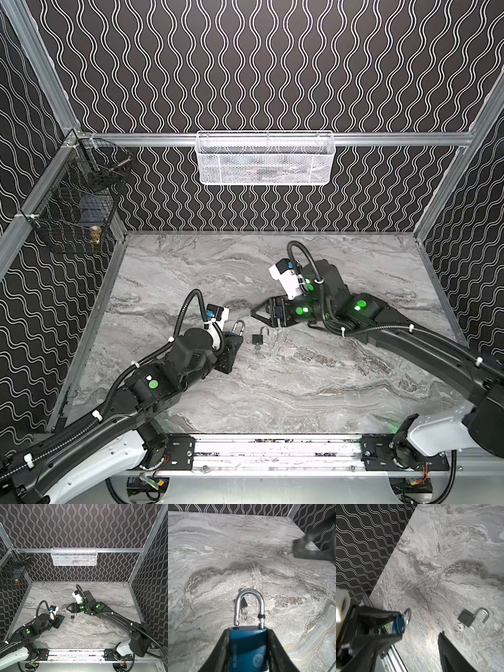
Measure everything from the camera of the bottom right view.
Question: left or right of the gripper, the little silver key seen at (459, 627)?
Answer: right

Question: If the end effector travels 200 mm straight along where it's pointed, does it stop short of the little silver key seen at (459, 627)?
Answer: no

